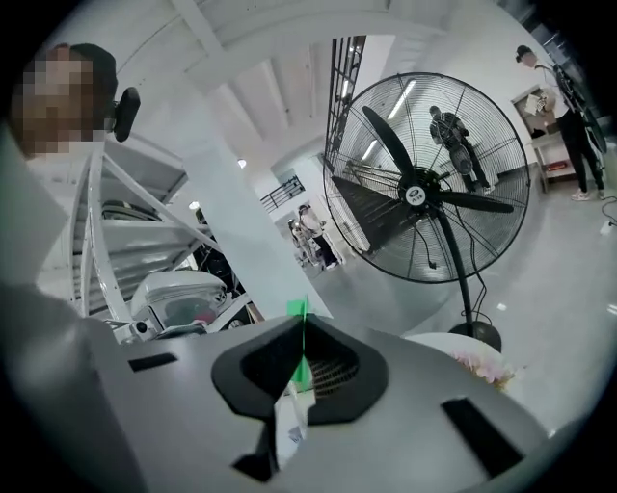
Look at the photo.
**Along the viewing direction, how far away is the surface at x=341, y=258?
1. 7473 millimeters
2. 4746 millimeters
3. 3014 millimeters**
3

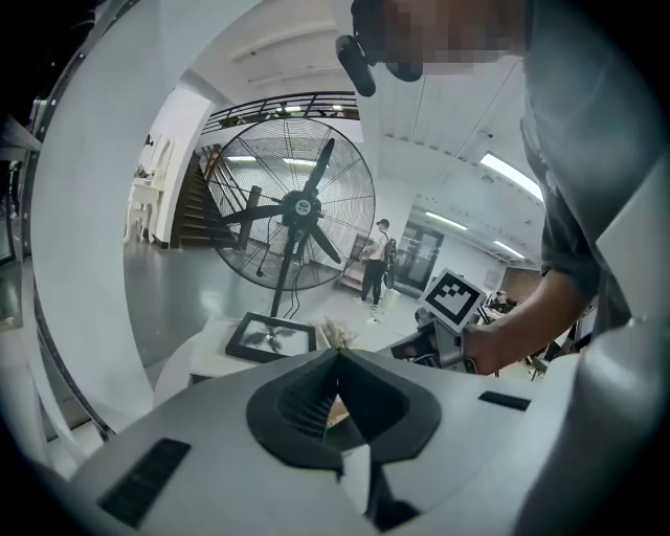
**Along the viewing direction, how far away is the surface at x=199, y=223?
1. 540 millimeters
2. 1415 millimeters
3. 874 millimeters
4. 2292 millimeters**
4

